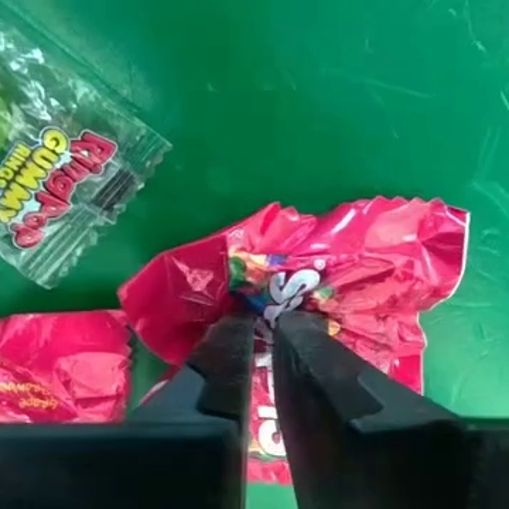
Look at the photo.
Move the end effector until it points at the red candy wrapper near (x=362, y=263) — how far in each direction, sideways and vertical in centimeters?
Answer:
Right: 1.9 cm, up: 1.9 cm
